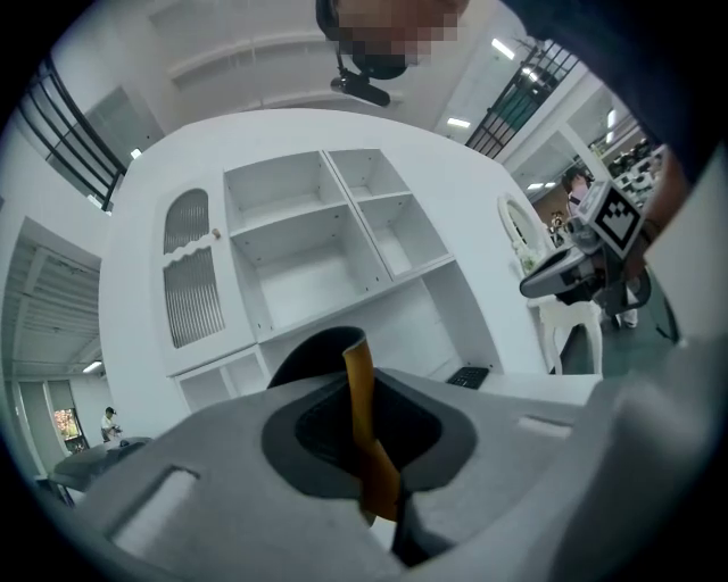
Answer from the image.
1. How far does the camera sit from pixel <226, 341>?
34.4 cm.
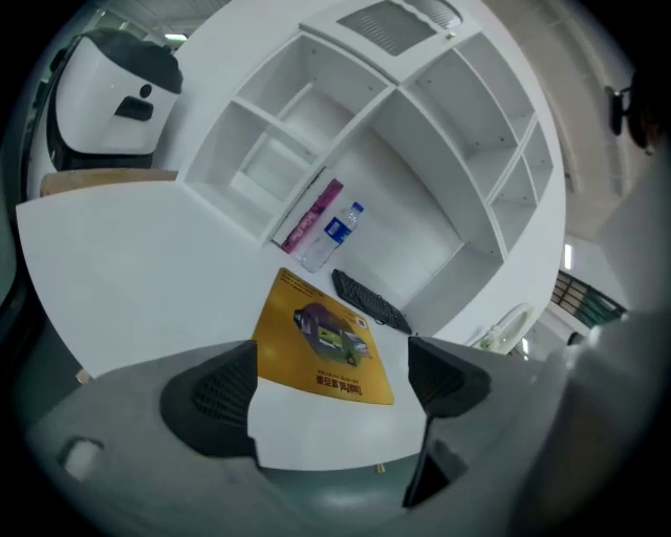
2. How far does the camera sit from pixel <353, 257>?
66.8 cm.
